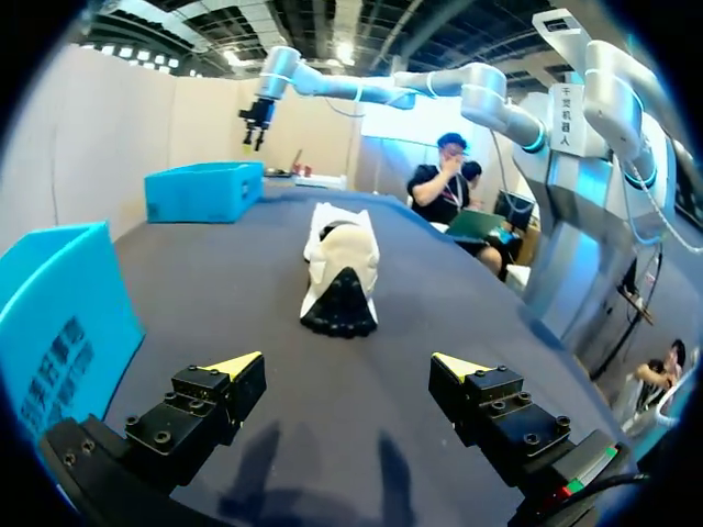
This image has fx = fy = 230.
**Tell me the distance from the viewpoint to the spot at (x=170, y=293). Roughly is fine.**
Approximately 26cm.

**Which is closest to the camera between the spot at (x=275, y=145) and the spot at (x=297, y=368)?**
The spot at (x=297, y=368).

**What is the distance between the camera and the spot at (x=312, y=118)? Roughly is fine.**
Approximately 213cm.

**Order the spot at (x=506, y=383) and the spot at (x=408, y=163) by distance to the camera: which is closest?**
The spot at (x=506, y=383).

